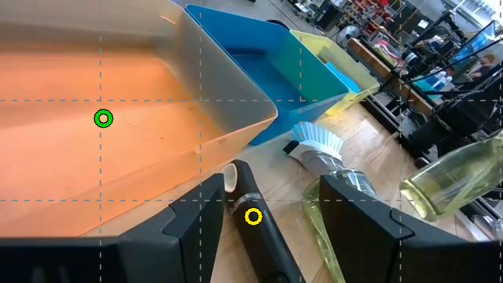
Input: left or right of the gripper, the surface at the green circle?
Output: Easy: left.
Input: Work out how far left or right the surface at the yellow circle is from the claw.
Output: My estimate is 0.010 m left.
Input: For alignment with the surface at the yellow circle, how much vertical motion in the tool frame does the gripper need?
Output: Roughly 0.070 m down.
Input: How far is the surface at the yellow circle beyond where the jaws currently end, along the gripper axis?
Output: I'd say 0.077 m.
